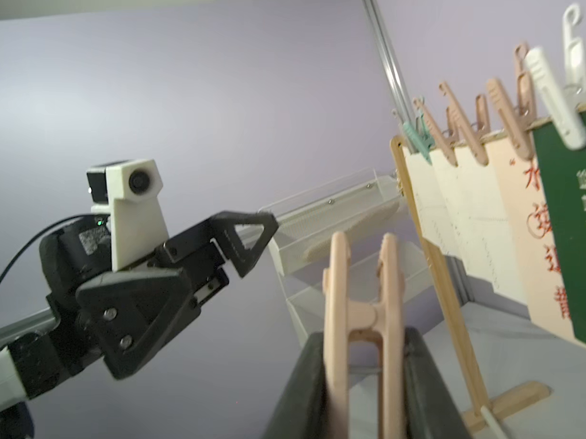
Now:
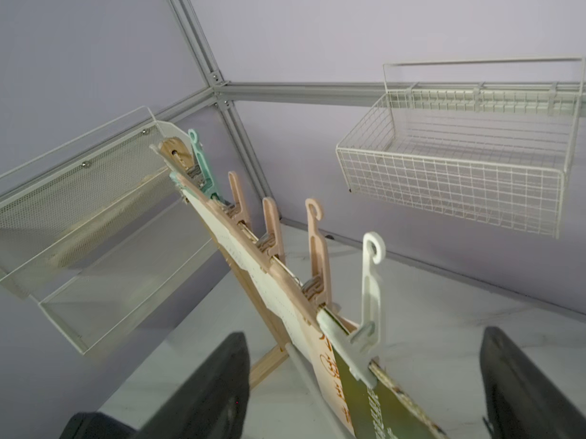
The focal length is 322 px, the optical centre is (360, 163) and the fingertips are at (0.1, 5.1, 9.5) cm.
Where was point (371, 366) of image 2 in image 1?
[580, 107]
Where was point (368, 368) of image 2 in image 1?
[577, 111]
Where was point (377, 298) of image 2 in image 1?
[581, 64]
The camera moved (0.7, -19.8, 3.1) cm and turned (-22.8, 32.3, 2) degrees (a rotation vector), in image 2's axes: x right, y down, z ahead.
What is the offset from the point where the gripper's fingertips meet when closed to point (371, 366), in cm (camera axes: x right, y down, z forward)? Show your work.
Same point in image 1: (580, 107)
Lens distortion: small
Without the rotation = (580, 107) rotated by (22.8, -32.3, -2) degrees = (380, -24)
Parallax in y = -24 - 366 = -390 px
Pixels from centre = -24 - 163 = -187 px
Depth = (focal length * move down - pixels from centre * move ahead) / parallax = (322 * (-19.8) - (-187) * 3.1) / (-390) = (-6375.6 - (-579.7)) / (-390) = -5795.9 / (-390) = 14.9 cm
Right of the camera ~ 0.5 cm
Down from the camera ~ 8.8 cm
Offset = (right, down, depth) - fingertips = (0.5, 8.8, 14.9) - (0.1, 5.1, 9.5) = (0.4, 3.7, 5.4) cm
Is that point where the fingertips would close? no
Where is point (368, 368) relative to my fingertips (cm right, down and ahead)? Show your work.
Same point in image 1: (577, 111)
Lens distortion: small
Without the rotation = (577, 111) rotated by (22.8, -32.3, -2) degrees = (377, -20)
Parallax in y = -20 - 368 = -388 px
Pixels from centre = -20 - 163 = -183 px
Depth = (focal length * move down - pixels from centre * move ahead) / parallax = (322 * (-19.8) - (-183) * 3.1) / (-388) = (-6375.6 - (-567.3)) / (-388) = -5808.3 / (-388) = 15.0 cm
Right of the camera ~ 0.3 cm
Down from the camera ~ 8.9 cm
Offset = (right, down, depth) - fingertips = (0.3, 8.9, 15.0) - (0.1, 5.1, 9.5) = (0.2, 3.8, 5.5) cm
Is that point where the fingertips would close? no
